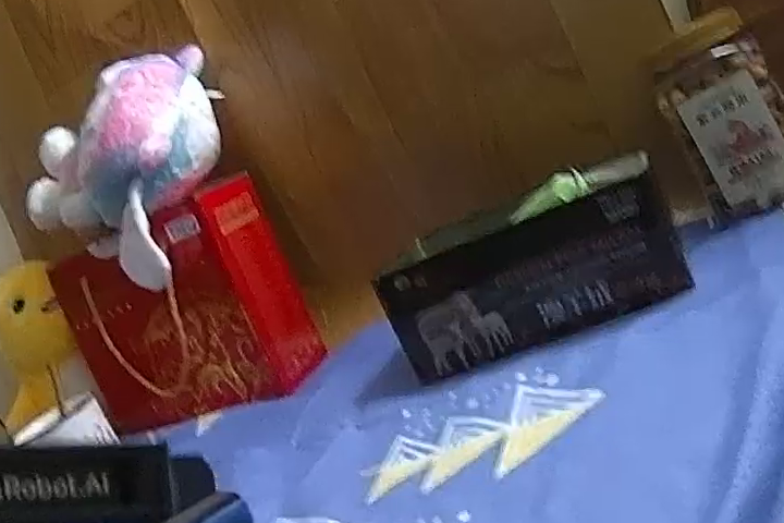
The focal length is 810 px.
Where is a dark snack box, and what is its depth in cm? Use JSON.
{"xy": [588, 248], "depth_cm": 52.7}
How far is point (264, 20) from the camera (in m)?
0.718
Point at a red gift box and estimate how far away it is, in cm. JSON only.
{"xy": [231, 331], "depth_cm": 69.5}
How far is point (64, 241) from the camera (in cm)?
80.9
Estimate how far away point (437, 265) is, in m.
0.546
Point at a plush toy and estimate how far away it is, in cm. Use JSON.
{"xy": [32, 331], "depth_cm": 72.0}
